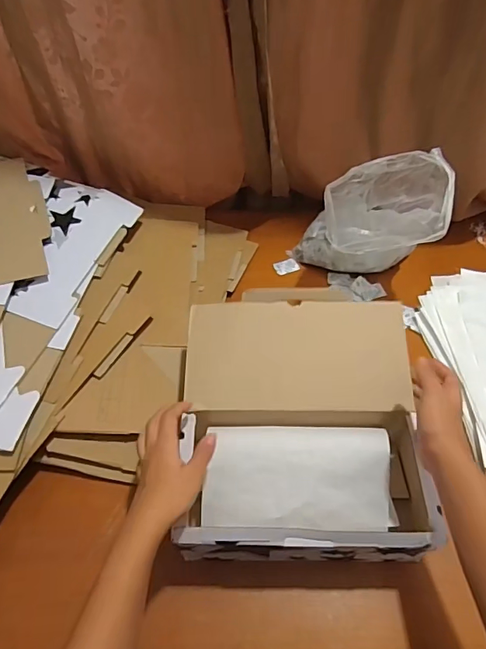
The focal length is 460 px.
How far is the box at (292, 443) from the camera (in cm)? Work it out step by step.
Edge pixels: (171, 531), (446, 531)
Actual span ≈ 34.1 cm
Span in pixels = 446 - 171 = 275 px
Depth = focal length * actual span / span in pixels = 460 * 34.1 / 275 = 57.0 cm
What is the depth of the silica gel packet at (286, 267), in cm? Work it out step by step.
Edge pixels: (274, 271), (298, 263)
Actual span ≈ 4.4 cm
Span in pixels = sqrt((298 - 274)^2 + (271 - 263)^2) = 25 px
Depth = focal length * actual span / span in pixels = 460 * 4.4 / 25 = 81.0 cm
